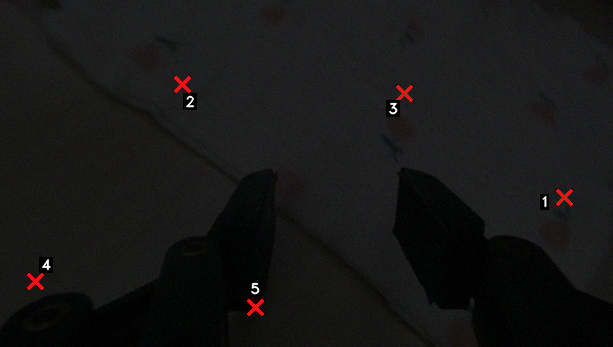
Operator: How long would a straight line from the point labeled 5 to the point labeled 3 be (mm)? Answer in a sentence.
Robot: My estimate is 149 millimetres.
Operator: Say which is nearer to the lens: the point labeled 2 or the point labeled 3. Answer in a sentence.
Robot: Pretty sure it's the point labeled 2.
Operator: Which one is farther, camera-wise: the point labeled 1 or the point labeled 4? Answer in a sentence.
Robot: The point labeled 1 is deeper.
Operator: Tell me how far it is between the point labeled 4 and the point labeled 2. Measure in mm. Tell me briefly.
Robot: Approximately 99 millimetres.
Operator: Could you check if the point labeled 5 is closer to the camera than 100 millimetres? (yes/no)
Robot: Yes.
